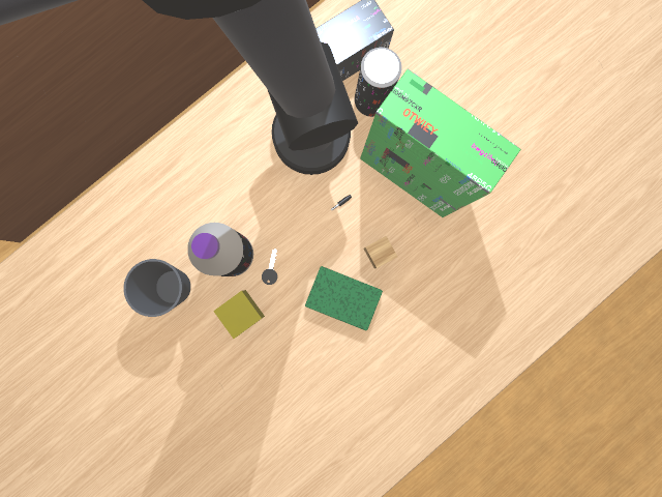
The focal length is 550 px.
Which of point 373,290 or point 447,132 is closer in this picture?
point 447,132

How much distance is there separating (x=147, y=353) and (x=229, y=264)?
0.782 ft

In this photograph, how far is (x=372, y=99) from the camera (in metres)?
0.758

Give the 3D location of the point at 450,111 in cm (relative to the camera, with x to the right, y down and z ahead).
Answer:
(13.1, -15.0, 60.4)

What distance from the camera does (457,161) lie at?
600 mm

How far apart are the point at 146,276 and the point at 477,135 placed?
477mm

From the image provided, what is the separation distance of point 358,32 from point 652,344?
58.88 inches

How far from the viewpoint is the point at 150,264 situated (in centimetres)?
73.6

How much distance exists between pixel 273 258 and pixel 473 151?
34.5 centimetres

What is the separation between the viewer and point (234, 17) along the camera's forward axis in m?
0.353

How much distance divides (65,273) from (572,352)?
1.491 m

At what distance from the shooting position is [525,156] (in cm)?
84.0

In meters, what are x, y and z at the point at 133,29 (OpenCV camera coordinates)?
(-0.433, -0.481, 1.211)

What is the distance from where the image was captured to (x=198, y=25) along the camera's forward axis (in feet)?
4.532

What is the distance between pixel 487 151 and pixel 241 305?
0.387m

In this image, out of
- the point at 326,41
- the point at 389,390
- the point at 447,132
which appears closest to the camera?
the point at 447,132

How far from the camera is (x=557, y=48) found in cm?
85.1

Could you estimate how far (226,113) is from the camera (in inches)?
32.77

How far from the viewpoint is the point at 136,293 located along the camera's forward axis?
0.740 m

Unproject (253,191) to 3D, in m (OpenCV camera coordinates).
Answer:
(-0.116, -0.086, 0.826)

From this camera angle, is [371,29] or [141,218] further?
[141,218]

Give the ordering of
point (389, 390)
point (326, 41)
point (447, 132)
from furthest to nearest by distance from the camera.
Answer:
point (389, 390), point (326, 41), point (447, 132)
